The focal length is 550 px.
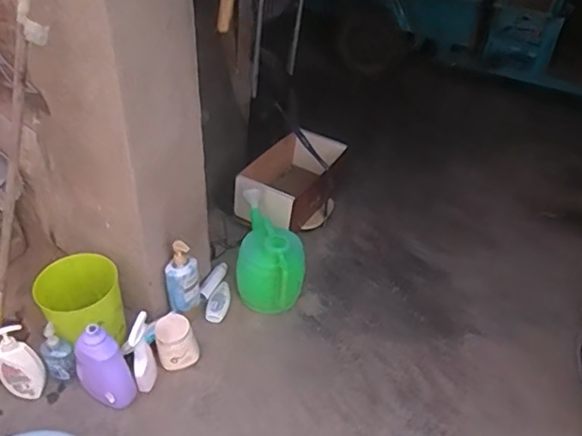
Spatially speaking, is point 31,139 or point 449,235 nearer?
point 31,139

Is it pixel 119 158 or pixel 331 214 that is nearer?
pixel 119 158

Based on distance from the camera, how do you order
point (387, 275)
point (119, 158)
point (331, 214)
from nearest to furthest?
point (119, 158) → point (387, 275) → point (331, 214)

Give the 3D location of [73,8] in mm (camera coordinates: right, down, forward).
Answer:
(-469, -452, 1184)

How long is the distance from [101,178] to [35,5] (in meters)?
0.46

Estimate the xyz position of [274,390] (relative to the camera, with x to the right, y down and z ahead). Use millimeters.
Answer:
(-48, 490, 1564)

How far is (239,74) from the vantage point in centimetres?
187.2

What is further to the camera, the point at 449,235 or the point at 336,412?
the point at 449,235

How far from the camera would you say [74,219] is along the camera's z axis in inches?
65.30

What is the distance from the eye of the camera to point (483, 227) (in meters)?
2.37

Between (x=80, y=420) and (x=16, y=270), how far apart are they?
2.038 feet

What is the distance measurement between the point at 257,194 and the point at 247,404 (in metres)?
0.68

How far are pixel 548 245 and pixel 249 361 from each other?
1.36 metres

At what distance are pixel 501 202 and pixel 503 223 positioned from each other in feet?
0.78

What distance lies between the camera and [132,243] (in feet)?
4.97

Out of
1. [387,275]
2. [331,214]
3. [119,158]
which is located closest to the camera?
[119,158]

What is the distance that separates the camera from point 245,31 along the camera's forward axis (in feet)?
5.84

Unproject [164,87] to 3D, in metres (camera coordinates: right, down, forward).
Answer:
(-0.305, -0.316, 1.325)

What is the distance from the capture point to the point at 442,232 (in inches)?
88.93

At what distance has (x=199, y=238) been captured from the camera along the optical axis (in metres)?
1.71

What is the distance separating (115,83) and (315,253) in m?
1.00

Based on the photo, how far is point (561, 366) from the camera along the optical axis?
1616 mm

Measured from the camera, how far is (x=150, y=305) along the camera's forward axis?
160.8cm
